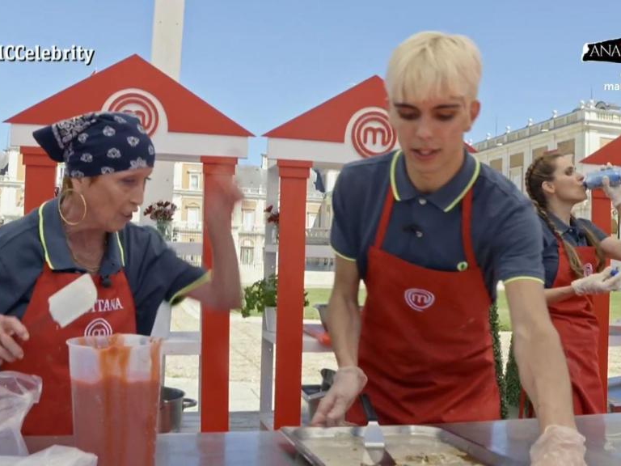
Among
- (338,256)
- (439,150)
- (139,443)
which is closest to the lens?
(139,443)

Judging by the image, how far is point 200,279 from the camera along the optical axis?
71.4 inches

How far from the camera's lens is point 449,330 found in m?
1.78

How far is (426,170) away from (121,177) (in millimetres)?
706

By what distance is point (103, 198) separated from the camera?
5.32ft

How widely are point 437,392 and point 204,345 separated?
81.0 inches

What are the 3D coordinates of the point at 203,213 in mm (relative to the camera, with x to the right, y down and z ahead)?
(-261, -48, 1690)

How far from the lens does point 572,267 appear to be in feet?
9.53

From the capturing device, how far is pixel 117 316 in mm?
1682

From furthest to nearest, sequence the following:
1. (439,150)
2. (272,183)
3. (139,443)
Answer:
1. (272,183)
2. (439,150)
3. (139,443)

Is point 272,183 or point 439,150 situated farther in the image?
point 272,183

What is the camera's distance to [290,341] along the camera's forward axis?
3823 mm

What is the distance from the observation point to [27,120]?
11.4 ft

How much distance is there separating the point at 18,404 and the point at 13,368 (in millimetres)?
605

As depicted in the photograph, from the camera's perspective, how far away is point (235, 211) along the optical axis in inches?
61.2

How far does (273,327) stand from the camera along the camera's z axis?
4165 millimetres

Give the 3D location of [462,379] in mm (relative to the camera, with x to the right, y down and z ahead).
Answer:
(402, 387, 1814)

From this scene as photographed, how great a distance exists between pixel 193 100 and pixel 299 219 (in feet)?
2.83

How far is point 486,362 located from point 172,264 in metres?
0.87

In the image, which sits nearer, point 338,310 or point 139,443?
point 139,443

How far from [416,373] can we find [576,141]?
89.6ft

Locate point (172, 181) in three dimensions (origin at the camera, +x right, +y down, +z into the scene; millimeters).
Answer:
(-854, -318, 4303)

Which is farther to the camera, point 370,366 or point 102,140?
point 370,366
